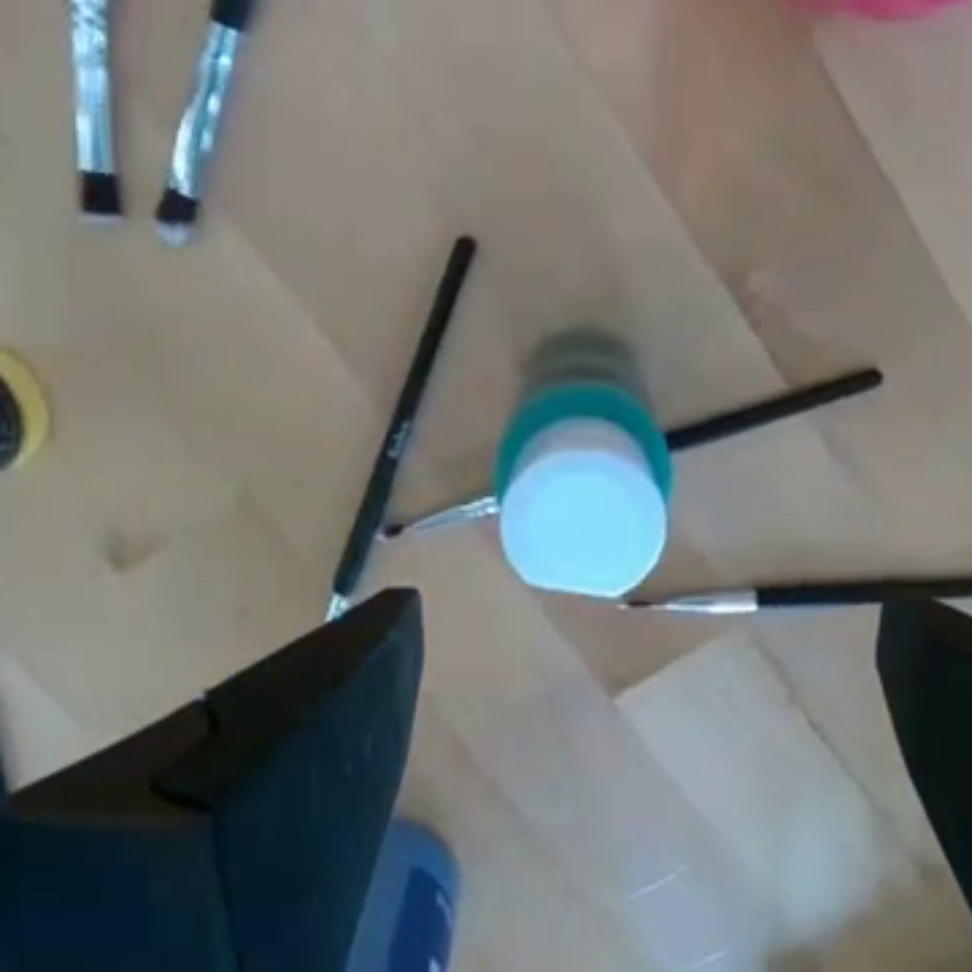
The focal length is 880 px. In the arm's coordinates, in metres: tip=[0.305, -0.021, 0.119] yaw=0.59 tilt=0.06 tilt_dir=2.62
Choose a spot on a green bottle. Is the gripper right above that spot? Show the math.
Green bottle: at (581, 498)
Going straight down, the gripper lands at: (646, 528)
Offset right in the picture ≈ -0.010 m
Offset up in the picture ≈ 0.005 m
Picture right, in the arm's axes = (cos(yaw), sin(yaw)) = (cos(0.59), sin(0.59)) = (0.831, 0.556)
Picture up, in the arm's axes = (-sin(yaw), cos(yaw)) = (-0.556, 0.831)
Move = offset right × picture right + offset up × picture up = -0.010 × (0.831, 0.556) + 0.005 × (-0.556, 0.831) = (-0.011, -0.001) m
New position = tip + move = (0.305, -0.021) + (-0.011, -0.001) = (0.294, -0.022) m
Length of the move = √((-0.011)² + (-0.001)²) = 0.011 m
Lined up (within 0.02 m)? 0.011 < 0.02, so yes
